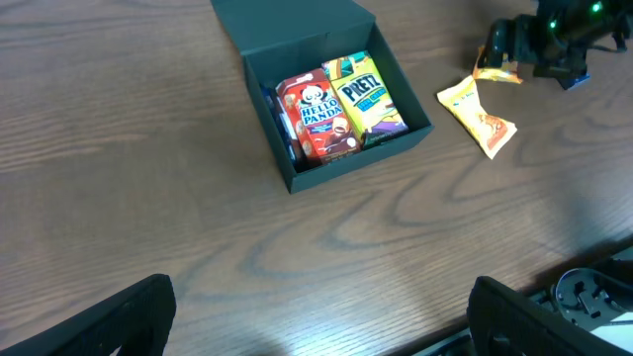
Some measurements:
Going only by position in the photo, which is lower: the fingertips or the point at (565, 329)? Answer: the point at (565, 329)
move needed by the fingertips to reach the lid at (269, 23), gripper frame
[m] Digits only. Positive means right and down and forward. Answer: [-0.071, -0.070, 0.433]
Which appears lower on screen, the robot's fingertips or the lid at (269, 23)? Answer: the robot's fingertips
